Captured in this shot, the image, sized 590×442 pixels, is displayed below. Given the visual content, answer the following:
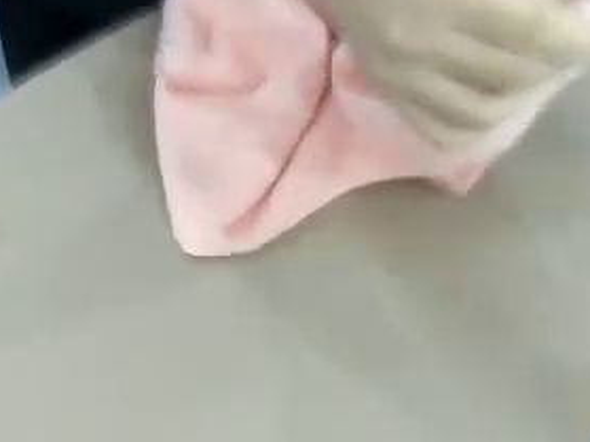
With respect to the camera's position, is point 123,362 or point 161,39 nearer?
point 123,362

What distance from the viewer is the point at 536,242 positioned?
2.482ft

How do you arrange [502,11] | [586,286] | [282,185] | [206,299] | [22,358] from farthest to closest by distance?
[586,286]
[282,185]
[206,299]
[22,358]
[502,11]

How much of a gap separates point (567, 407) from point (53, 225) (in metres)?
0.494

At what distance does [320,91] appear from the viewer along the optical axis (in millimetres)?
750

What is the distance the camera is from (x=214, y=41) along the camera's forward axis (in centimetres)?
70.7

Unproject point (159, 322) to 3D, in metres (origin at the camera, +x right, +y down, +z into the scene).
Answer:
(-0.107, 0.080, 0.598)

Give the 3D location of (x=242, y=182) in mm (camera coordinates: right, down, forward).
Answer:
(-46, -34, 676)

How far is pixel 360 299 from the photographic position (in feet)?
2.178

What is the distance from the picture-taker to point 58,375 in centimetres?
55.4

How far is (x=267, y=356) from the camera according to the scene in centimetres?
61.4

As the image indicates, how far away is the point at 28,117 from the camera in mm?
641

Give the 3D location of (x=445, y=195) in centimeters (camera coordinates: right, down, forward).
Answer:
(14.7, -2.6, 74.3)

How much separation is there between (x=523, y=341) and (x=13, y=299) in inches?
18.03

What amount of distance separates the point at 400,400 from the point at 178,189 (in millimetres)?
262

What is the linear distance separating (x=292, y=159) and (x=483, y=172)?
0.205 metres

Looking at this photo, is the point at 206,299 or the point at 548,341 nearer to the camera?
the point at 206,299

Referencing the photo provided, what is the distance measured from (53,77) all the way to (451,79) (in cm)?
42.3

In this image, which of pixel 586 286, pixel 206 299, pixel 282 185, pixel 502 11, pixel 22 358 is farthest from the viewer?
pixel 586 286

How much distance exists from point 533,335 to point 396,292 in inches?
5.83

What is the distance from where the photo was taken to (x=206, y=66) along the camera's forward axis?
0.680 meters

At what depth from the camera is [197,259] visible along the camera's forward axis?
2.074 ft
